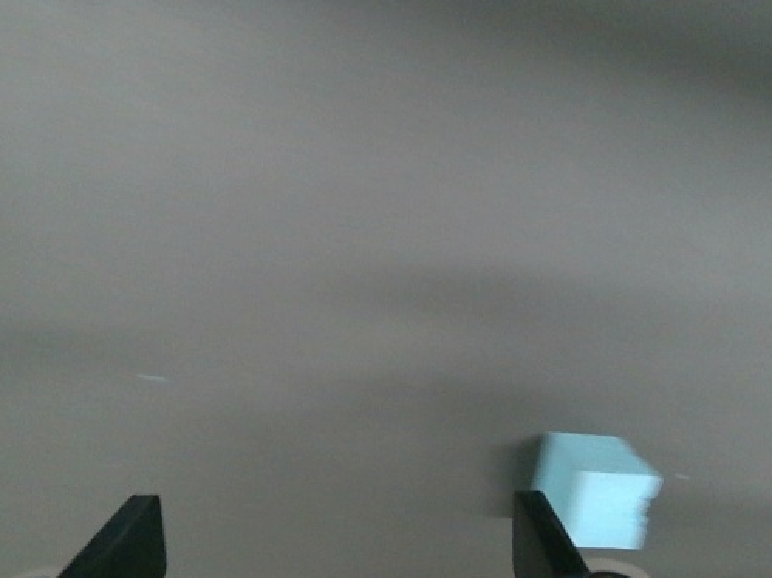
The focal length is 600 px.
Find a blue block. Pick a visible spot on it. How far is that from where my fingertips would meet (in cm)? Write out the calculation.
Where the fingertips would meet: pixel (340, 531), depth ≈ 16.4 cm
Blue block: pixel (594, 479), depth ≈ 42.2 cm
Forward = object depth - fingertip depth = 42.2 - 16.4 = 25.8 cm
Right of the fingertips ≈ 16.4 cm
Down from the fingertips ≈ 6.1 cm
Total distance = √(forward² + right² + down²) = √(25.8² + 16.4² + 6.1²) = 31.2 cm
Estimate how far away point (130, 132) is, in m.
0.38
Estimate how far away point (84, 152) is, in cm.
38.3
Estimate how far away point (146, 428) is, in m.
0.43
